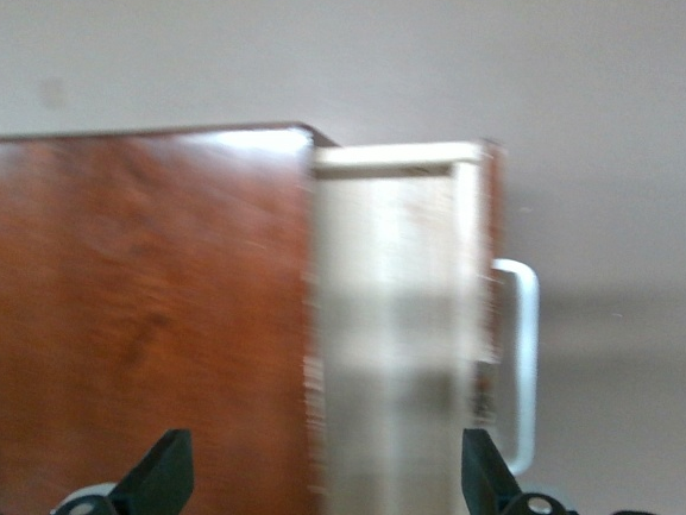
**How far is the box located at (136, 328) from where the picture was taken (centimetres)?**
Roughly 29.6 centimeters.

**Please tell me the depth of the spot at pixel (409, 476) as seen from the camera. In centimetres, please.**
Roughly 38.0 centimeters.

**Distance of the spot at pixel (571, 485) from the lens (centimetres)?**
Roughly 48.7 centimeters.

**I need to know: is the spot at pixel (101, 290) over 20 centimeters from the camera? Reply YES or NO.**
YES.

